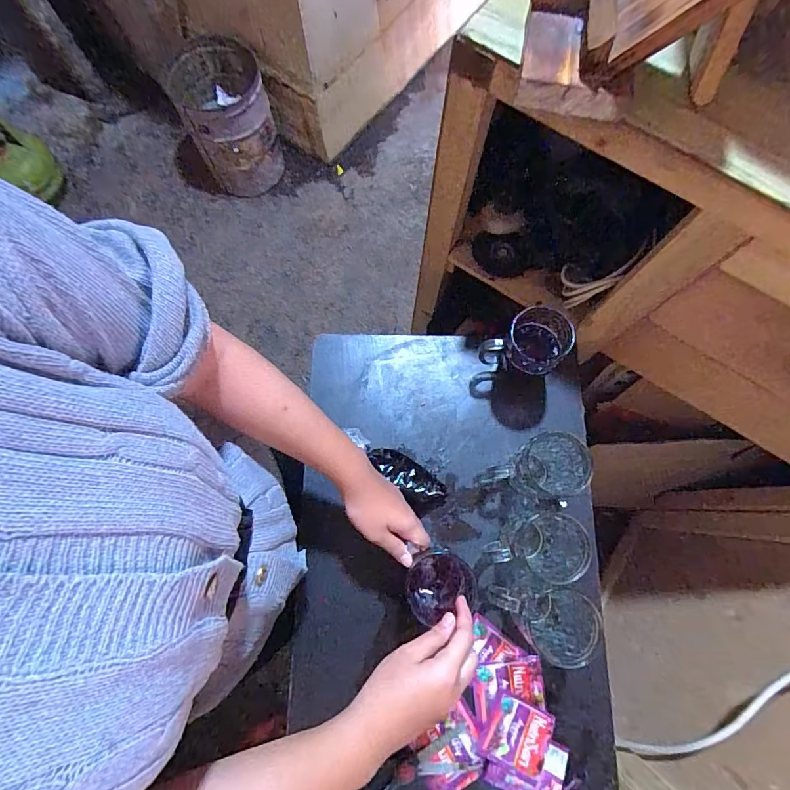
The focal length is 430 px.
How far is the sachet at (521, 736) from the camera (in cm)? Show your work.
Edges: (479, 734), (543, 760)
Actual size: about 8.1 cm
Size in the image = sqrt((543 - 479)^2 + (760 - 734)^2) = 69 px
Distance = focal length * actual size / size in the image = 430 * 8.1 / 69 = 50.5 cm
